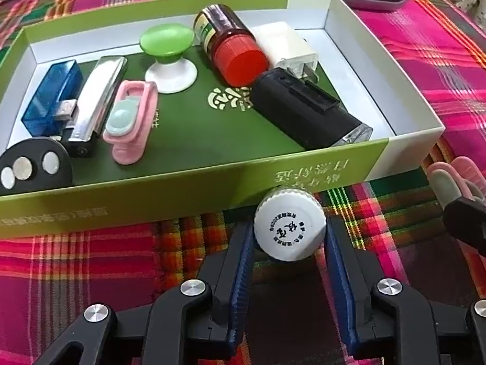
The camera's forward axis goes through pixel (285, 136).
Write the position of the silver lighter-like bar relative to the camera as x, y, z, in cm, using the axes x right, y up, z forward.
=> (-10.6, 2.2, 15.8)
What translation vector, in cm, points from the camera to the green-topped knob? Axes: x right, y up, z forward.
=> (-6.6, 4.8, 16.9)
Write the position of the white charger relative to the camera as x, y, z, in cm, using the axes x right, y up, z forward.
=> (0.1, 5.8, 19.5)
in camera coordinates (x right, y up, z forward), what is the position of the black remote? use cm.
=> (-11.2, -1.4, 10.9)
